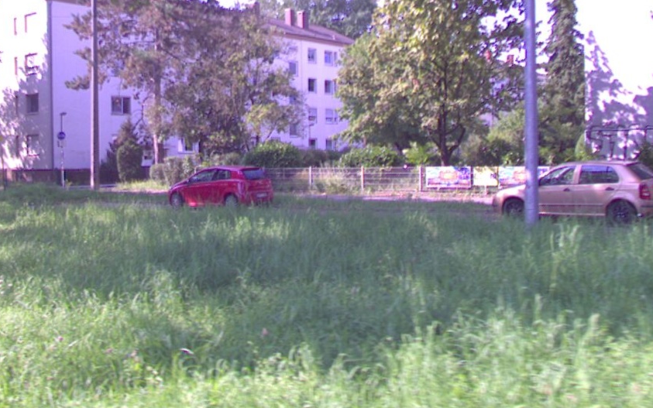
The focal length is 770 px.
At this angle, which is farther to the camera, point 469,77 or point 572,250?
point 469,77

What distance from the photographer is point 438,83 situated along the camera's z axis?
95.1 feet

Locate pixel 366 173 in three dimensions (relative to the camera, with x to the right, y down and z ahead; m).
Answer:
(1.48, -1.17, 29.99)

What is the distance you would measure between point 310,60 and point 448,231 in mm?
64411

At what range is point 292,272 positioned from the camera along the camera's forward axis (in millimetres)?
6484

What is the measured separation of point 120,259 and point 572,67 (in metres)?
46.0

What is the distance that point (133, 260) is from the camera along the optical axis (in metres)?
8.13

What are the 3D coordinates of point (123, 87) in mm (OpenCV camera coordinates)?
(-12208, -6803, 45327)

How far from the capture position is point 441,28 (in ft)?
75.3

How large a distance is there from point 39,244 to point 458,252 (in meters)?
5.59

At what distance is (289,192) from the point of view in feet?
105

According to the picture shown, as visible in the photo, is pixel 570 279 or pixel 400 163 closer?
pixel 570 279

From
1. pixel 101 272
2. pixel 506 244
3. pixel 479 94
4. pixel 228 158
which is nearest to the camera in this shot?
pixel 101 272

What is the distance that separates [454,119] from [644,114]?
261 inches

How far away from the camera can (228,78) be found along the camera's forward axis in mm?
40979

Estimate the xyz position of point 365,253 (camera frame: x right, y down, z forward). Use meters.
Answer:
(0.35, 0.45, 7.32)

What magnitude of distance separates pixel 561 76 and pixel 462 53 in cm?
2403

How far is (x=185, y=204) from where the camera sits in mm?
13176

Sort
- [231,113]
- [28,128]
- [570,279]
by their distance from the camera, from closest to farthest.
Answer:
1. [570,279]
2. [231,113]
3. [28,128]

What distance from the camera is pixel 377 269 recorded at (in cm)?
690

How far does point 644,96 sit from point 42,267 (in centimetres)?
2568

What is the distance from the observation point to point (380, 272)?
6538mm

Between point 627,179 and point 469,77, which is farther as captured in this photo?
point 469,77
